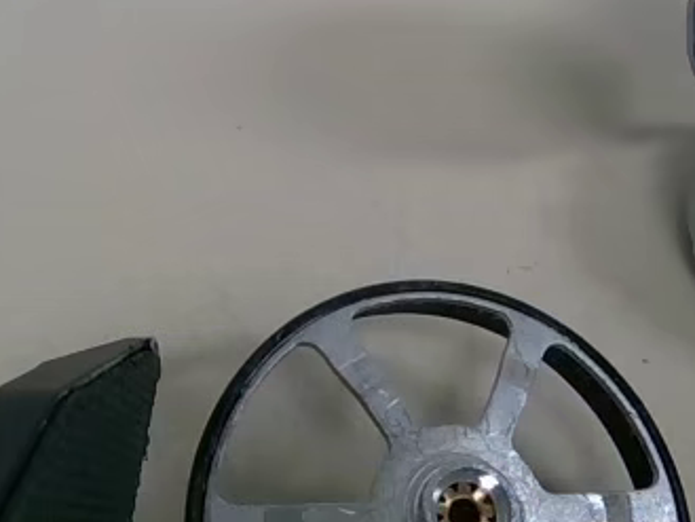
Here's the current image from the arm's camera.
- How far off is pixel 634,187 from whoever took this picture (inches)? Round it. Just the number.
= 9
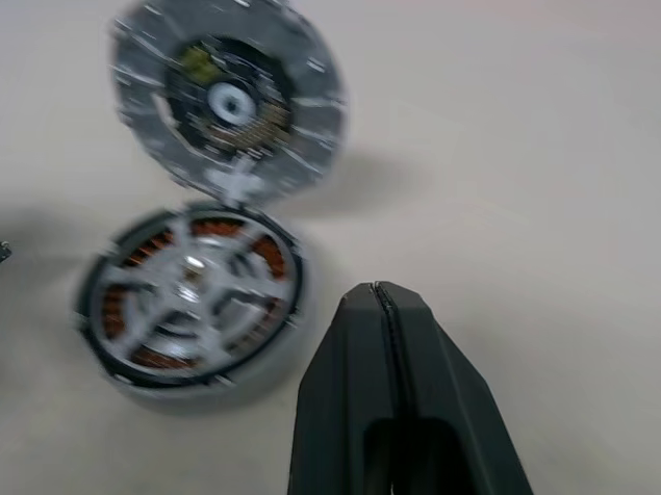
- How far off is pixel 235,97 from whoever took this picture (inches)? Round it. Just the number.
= 7
